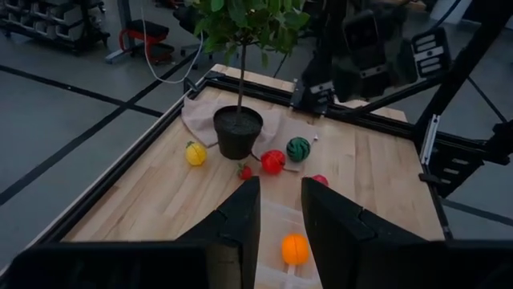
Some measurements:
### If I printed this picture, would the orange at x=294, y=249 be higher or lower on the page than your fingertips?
lower

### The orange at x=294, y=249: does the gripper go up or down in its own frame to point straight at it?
down

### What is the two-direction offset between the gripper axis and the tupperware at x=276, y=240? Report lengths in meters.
0.024 meters right / 0.292 meters down

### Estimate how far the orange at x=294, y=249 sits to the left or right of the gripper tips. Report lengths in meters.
0.052 meters right

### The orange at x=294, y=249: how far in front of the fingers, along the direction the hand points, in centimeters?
26.7 centimeters

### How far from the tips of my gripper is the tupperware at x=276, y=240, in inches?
17.1 inches

